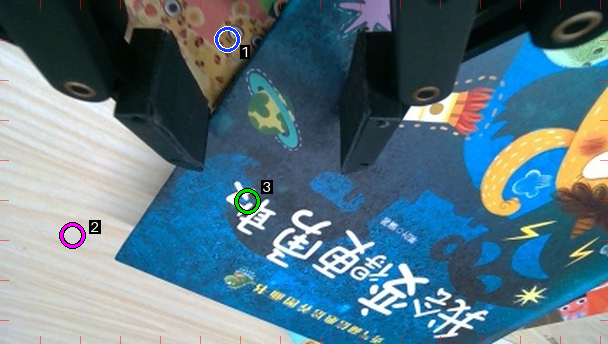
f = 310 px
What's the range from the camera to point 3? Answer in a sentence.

The camera's distance to point 3 comes out to 11.2 centimeters.

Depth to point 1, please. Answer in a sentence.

Point 1 has a depth from the camera of 10.1 centimeters.

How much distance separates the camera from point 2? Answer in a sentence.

Point 2 is at a depth of 17.5 centimeters.

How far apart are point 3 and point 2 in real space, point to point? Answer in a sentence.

Point 3 and point 2 sit about 13.1 centimeters from each other.

